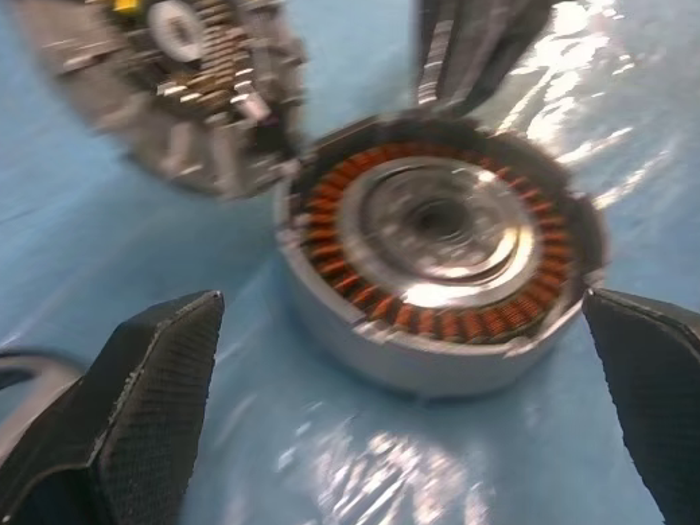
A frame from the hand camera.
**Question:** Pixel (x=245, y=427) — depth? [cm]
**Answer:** 13.3 cm

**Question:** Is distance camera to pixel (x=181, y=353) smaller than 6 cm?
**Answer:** No

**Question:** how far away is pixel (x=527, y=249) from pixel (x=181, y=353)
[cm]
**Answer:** 10.3 cm

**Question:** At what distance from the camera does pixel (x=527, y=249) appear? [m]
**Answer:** 0.148 m

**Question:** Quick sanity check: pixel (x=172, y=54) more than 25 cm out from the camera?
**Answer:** No

